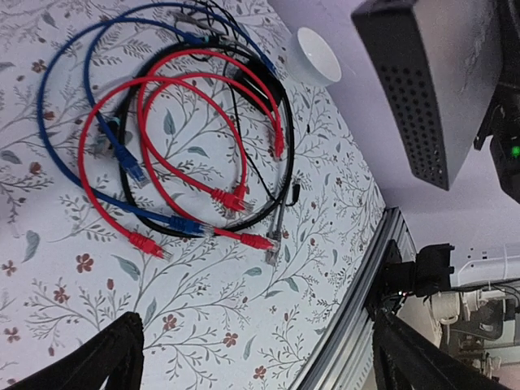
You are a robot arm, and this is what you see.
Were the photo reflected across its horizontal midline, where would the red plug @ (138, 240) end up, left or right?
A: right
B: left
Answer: B: left
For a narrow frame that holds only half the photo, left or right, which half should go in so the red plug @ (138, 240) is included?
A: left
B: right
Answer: A: left
